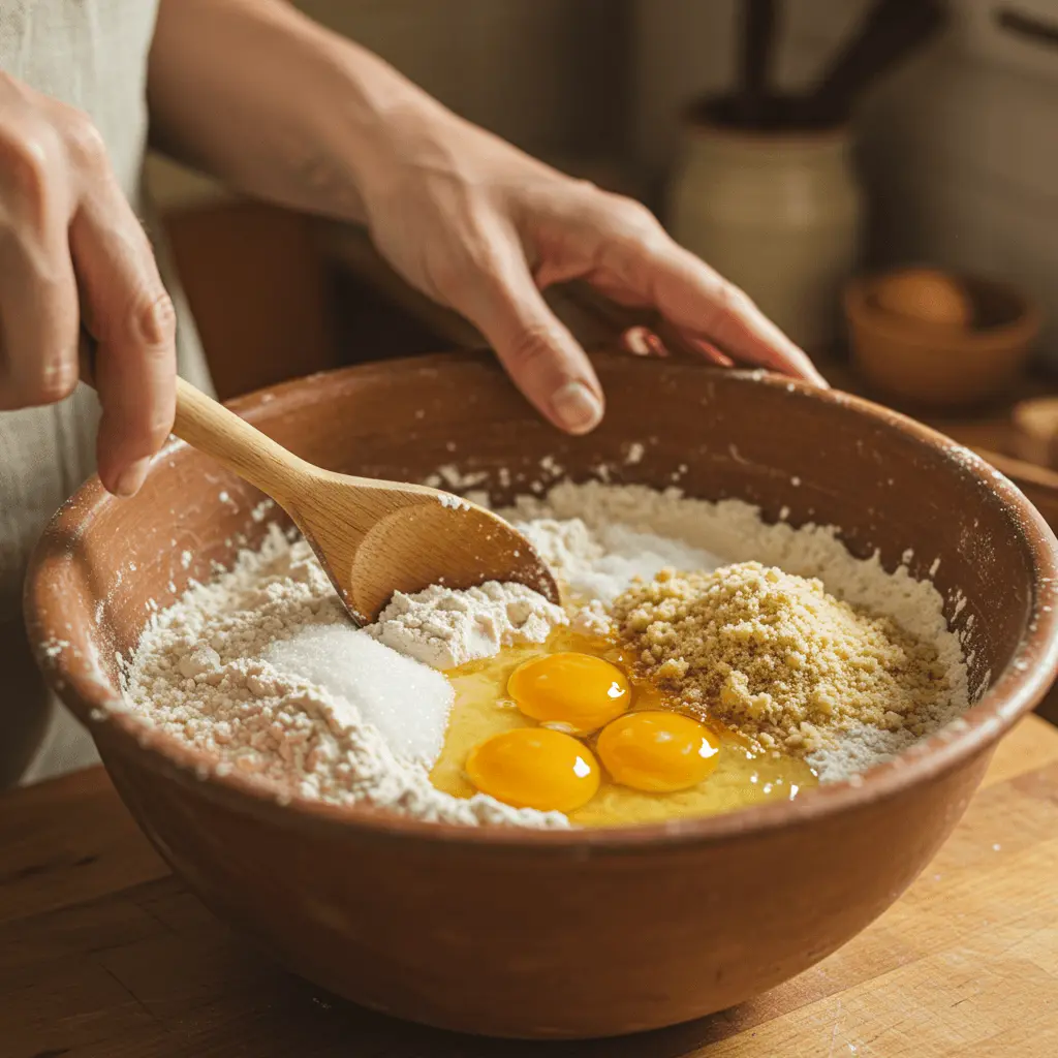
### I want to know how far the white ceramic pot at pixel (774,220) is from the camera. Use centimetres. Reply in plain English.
The range from the camera to the white ceramic pot at pixel (774,220) is 118.4 centimetres.

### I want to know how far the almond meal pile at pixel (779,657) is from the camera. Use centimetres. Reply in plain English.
In camera coordinates, the almond meal pile at pixel (779,657) has a depth of 71.3 centimetres.

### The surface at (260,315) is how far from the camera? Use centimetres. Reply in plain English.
Seen from the camera, the surface at (260,315) lies at a depth of 156.4 centimetres.

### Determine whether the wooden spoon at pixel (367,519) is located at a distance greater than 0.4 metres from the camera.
yes

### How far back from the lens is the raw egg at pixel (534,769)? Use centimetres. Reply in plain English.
The camera is separated from the raw egg at pixel (534,769) by 67.4 centimetres.

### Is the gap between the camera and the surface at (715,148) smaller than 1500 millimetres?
yes

